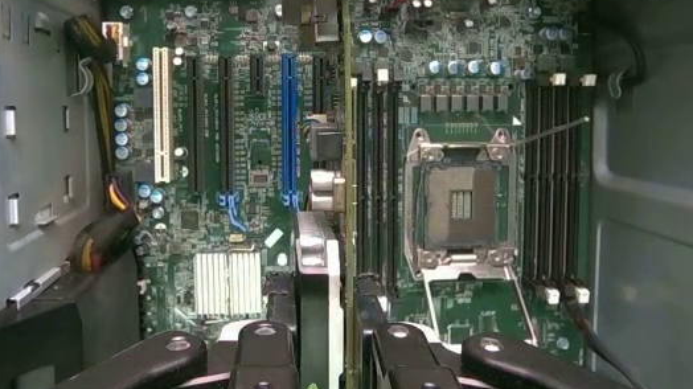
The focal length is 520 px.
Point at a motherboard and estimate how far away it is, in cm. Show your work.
Pixel: (467, 72)
Opposite edges: (118, 162), (589, 157)
Size in pixels = sqrt((589 - 118)^2 + (162 - 157)^2) = 471 px
True size ≈ 31.6 cm
Distance = focal length * true size / size in pixels = 520 * 31.6 / 471 = 34.9 cm
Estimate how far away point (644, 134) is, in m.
0.31
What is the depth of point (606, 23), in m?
0.34
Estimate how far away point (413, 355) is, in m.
0.10
